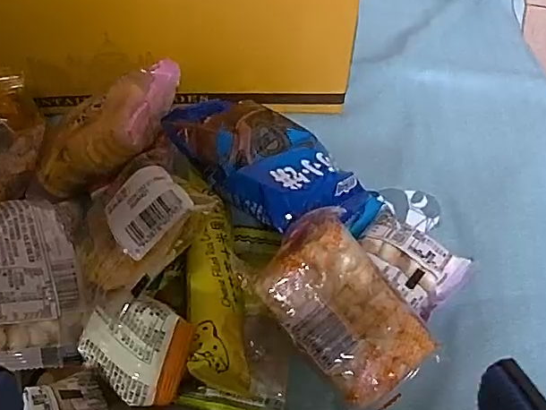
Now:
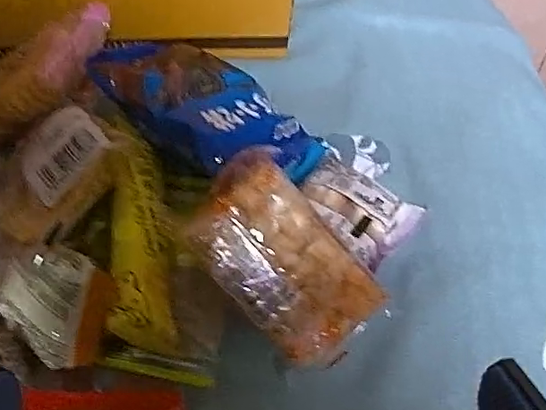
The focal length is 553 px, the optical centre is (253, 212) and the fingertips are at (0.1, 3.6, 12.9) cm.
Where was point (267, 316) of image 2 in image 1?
[331, 362]
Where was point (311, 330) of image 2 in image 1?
[369, 375]
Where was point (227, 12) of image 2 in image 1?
[288, 69]
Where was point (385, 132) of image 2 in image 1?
[435, 186]
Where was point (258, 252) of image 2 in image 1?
[325, 304]
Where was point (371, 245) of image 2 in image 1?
[423, 296]
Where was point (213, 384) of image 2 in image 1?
out of view
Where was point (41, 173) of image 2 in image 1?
[129, 230]
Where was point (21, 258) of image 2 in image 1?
[106, 305]
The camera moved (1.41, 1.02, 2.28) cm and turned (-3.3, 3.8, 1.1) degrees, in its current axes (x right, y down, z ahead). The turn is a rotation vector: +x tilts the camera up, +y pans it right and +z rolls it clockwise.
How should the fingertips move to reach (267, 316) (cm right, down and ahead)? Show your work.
Match in image 1: (331, 362)
Lens distortion: too large to triangulate
Depth ≈ 21.3 cm
Right of the camera = (x - centre x) · depth / focal length = (267 - 253) · 21.3 / 553 = 0.5 cm
Down from the camera = (y - centre y) · depth / focal length = (316 - 212) · 21.3 / 553 = 4.0 cm
From the fingertips = (right, down, depth) - fingertips = (0.5, 4.0, 21.3) - (0.1, 3.6, 12.9) = (0.4, 0.4, 8.4) cm
Between the fingers? no
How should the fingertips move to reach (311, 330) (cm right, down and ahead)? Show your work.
Match in image 1: (369, 375)
Lens distortion: too large to triangulate
Depth ≈ 21.5 cm
Right of the camera = (x - centre x) · depth / focal length = (311 - 253) · 21.5 / 553 = 2.3 cm
Down from the camera = (y - centre y) · depth / focal length = (330 - 212) · 21.5 / 553 = 4.6 cm
From the fingertips = (right, down, depth) - fingertips = (2.3, 4.6, 21.5) - (0.1, 3.6, 12.9) = (2.2, 1.0, 8.6) cm
Between the fingers? no
